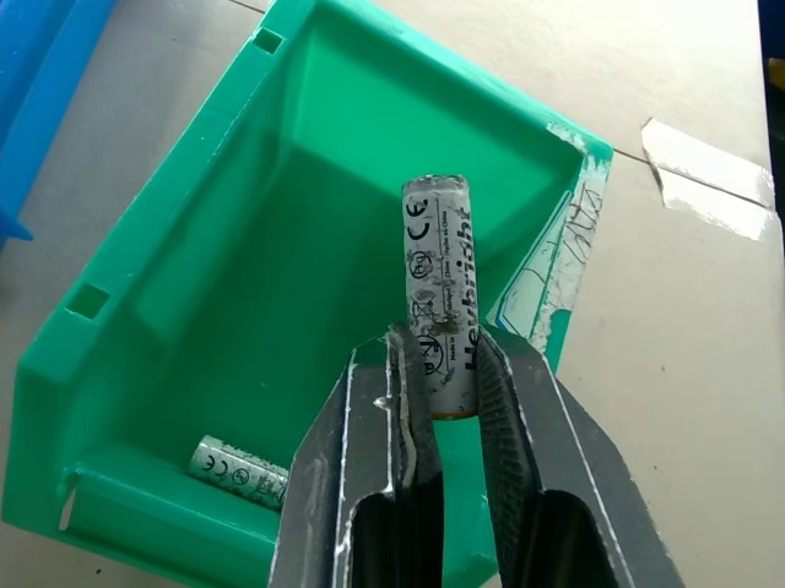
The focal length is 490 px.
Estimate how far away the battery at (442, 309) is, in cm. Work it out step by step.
Physical size ≈ 5.1 cm
Opposite edges: (433, 175), (450, 417)
Apparent size = √((450 − 433)² + (417 − 175)²) = 243 px
Depth = focal length × physical size / apparent size = 490 × 5.1 / 243 = 10.3 cm
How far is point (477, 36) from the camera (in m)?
0.28
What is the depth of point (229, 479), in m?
0.15
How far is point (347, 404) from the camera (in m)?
0.07
